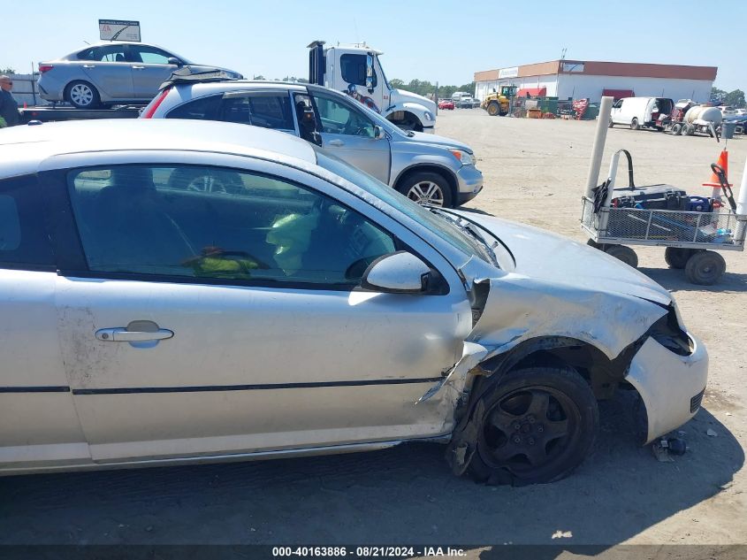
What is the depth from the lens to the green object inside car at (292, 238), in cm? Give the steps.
Edge pixels: (313, 209), (288, 275)
Real size across the view: about 32.5 cm
Size in the image = sqrt((313 - 288)^2 + (275 - 209)^2) = 71 px
Focal length: about 600 px
Distance from the camera = focal length * real size / size in the image = 600 * 32.5 / 71 = 274.6 cm
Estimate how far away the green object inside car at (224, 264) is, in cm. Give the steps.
Edge pixels: (184, 263), (264, 266)
Real size across the view: about 35.3 cm
Size in the image = sqrt((264 - 184)^2 + (266 - 263)^2) = 80 px
Distance from the camera = focal length * real size / size in the image = 600 * 35.3 / 80 = 264.8 cm
